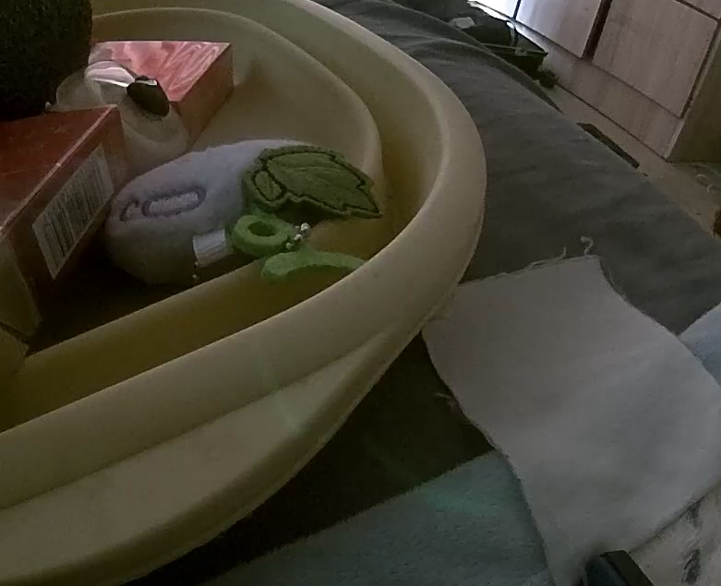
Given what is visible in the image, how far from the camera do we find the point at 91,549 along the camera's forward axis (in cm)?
7.3

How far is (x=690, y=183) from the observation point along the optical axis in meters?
1.487

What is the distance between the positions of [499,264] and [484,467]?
0.073 meters

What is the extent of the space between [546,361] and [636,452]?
1.35 inches

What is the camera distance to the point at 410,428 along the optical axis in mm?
129

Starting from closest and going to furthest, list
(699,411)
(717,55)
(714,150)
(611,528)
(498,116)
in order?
(611,528) < (699,411) < (498,116) < (717,55) < (714,150)

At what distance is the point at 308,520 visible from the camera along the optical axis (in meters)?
0.109

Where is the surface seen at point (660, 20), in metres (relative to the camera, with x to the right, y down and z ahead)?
(0.882, -0.846, 1.407)

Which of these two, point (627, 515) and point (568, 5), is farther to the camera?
point (568, 5)

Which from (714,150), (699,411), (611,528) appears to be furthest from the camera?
(714,150)

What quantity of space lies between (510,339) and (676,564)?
0.073 meters

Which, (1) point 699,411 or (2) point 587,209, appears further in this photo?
(2) point 587,209

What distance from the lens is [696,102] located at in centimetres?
142.7

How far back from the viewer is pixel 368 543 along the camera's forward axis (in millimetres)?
106

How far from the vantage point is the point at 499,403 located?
0.442 feet

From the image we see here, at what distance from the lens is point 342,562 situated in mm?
102

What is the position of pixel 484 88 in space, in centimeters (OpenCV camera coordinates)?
(6.4, -10.8, 28.1)

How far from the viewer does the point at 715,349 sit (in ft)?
0.509

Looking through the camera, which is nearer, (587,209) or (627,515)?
(627,515)

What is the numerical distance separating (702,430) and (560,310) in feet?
0.177

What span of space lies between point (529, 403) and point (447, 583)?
0.052m

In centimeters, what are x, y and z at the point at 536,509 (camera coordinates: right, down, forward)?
(3.9, 4.6, 11.4)

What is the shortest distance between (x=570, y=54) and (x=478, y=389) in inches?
75.72
